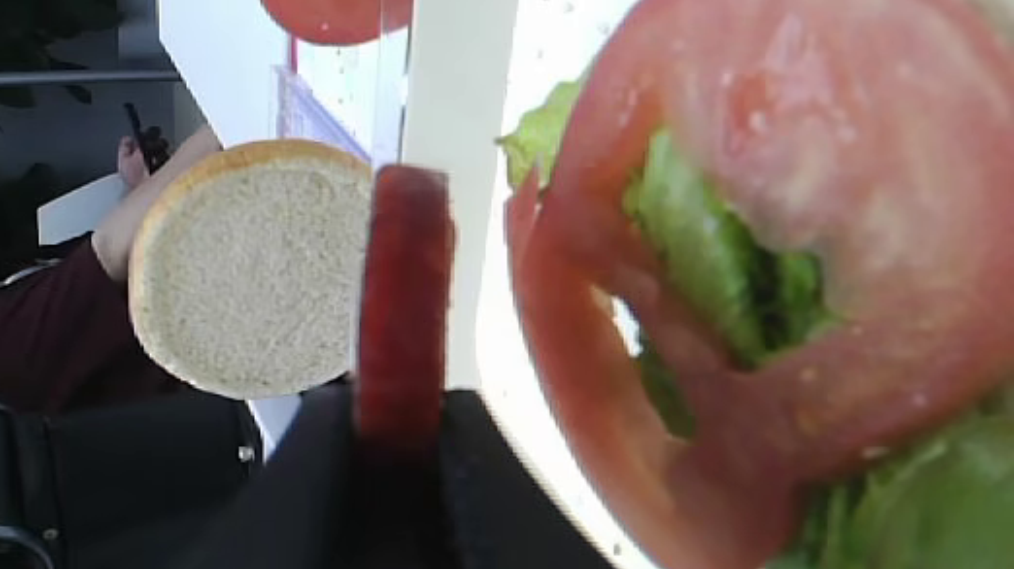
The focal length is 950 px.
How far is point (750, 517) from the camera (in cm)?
12.4
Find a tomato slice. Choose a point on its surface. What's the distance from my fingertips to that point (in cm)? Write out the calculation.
Where the fingertips would meet: at (396, 462), depth ≈ 11.9 cm
Tomato slice: at (834, 88), depth ≈ 10.9 cm
Ahead = object depth − fingertip depth = 10.9 − 11.9 = -1.0 cm
Right of the fingertips ≈ 5.0 cm
Down from the fingertips ≈ -4.6 cm
Distance = √(ahead² + right² + down²) = √((-1.0)² + 5.0² + (-4.6)²) = 6.9 cm
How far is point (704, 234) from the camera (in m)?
0.125
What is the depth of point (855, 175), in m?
0.108
